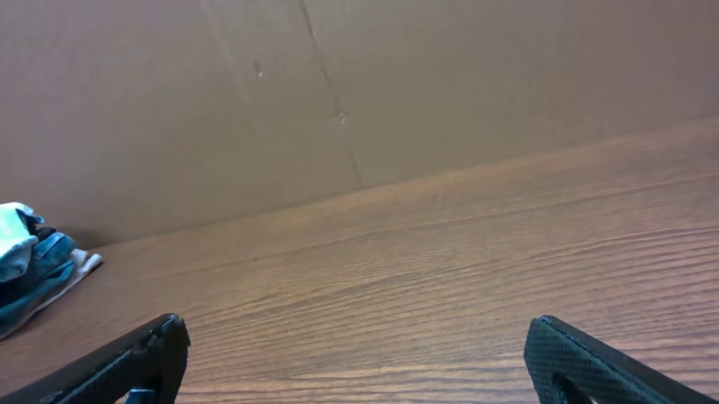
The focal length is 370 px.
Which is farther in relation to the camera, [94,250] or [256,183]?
[94,250]

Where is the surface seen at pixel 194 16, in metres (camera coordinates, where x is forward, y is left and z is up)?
(0.544, 0.243, 0.278)

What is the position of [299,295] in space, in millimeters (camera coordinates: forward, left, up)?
(427, 67, -112)

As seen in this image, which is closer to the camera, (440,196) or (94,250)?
(440,196)

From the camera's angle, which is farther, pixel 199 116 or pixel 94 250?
pixel 94 250

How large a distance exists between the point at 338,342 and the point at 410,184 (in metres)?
0.331

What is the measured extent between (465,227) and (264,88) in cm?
37.7

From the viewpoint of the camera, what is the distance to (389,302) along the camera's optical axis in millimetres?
373

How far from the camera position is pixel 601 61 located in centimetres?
51.0

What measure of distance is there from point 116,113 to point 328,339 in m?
0.561

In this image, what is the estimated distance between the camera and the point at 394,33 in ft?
1.725

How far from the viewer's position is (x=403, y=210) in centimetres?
53.9

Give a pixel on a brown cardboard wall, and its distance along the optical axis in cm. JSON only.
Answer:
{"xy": [336, 101], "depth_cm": 58.1}

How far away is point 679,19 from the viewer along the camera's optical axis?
0.479m

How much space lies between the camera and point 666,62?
1.645 feet

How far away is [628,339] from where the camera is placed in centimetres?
26.5

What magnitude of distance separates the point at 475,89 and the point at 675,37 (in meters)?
0.263

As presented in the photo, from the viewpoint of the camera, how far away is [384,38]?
0.530 m
